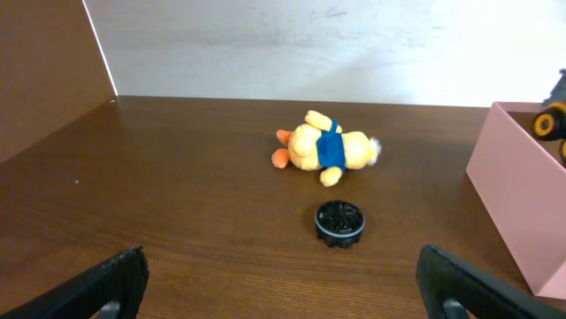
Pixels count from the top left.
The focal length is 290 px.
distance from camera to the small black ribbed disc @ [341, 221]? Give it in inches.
Roughly 11.8 inches.
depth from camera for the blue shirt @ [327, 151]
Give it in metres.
Roughly 0.372 metres from the viewpoint.
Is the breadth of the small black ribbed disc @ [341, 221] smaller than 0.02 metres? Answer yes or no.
No
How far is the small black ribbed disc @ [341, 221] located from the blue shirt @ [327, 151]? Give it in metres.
Just about 0.105 metres.
